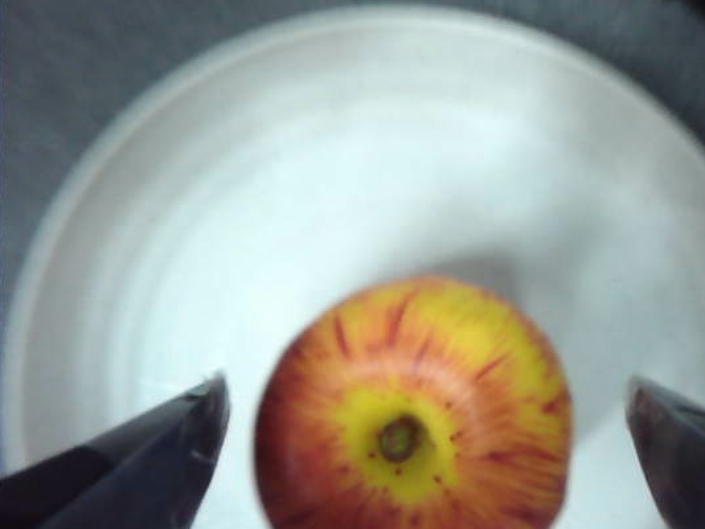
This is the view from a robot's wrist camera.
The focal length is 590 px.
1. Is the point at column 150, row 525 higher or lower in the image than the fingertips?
Lower.
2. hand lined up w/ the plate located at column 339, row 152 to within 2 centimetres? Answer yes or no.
No.
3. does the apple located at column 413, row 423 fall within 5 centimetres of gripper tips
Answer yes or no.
Yes.
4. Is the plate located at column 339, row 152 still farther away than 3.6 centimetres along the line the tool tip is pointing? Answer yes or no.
Yes.
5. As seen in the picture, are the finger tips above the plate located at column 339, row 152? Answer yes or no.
No.
